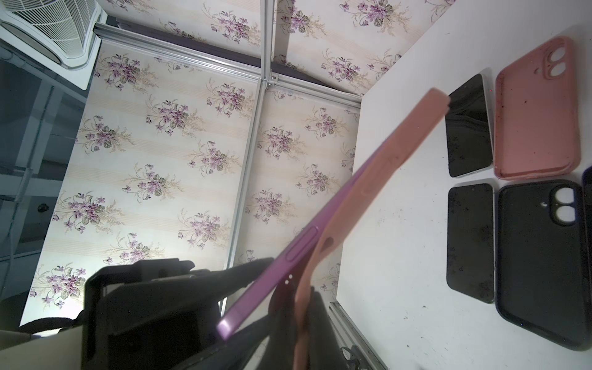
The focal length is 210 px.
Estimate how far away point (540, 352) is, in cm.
21.6
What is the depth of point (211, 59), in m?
0.742
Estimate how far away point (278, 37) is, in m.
0.691
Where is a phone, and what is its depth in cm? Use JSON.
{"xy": [469, 258], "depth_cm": 29.6}
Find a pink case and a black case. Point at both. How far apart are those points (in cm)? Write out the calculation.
Pink case: pixel (537, 133), depth ≈ 24.9 cm
Black case: pixel (541, 261), depth ≈ 22.3 cm
Difference across the image ≈ 13.7 cm
Depth difference = 24.9 - 22.3 = 2.6 cm
Distance = √(difference across the image² + depth difference²) = √(13.7² + 2.6²) = 13.9 cm
